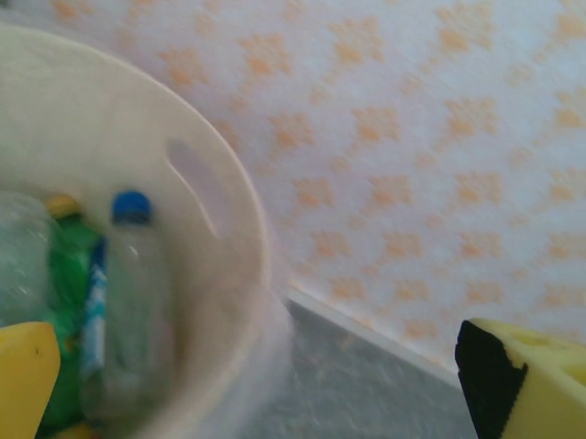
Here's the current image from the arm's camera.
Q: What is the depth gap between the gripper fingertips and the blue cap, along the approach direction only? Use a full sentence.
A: In the gripper's forward direction, the gap from the tips to the blue cap measures 22.2 cm.
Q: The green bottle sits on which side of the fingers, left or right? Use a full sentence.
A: For alignment with the green bottle, the direction of travel is left.
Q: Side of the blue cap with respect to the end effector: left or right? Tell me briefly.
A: The blue cap is positioned to the gripper's left.
